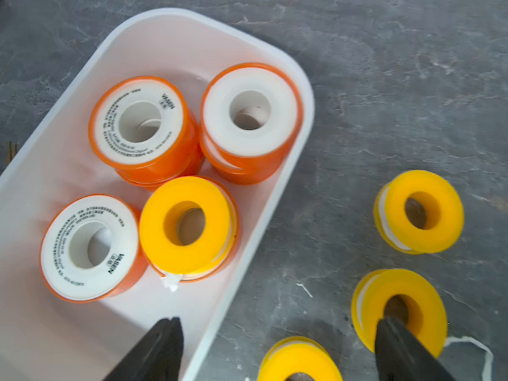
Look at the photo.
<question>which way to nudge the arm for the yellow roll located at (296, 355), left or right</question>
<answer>Right</answer>
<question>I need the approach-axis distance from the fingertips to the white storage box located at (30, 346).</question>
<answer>0.054 m</answer>
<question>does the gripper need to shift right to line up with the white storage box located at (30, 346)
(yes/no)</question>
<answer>No</answer>
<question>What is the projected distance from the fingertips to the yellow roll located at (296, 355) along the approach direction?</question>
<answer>0.054 m</answer>
